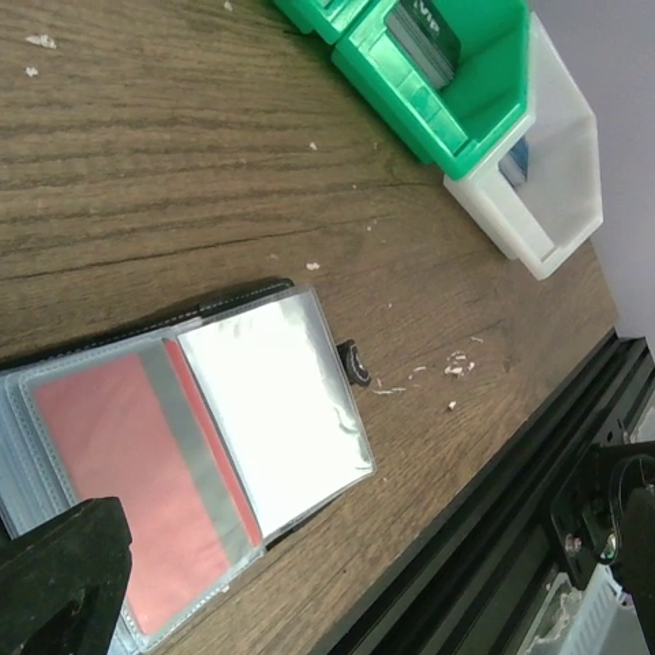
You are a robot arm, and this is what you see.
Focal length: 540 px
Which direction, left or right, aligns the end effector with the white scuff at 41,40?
Left

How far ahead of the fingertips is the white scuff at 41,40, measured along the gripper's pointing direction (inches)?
Roughly 6.5 in

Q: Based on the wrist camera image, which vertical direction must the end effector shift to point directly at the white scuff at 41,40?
Up

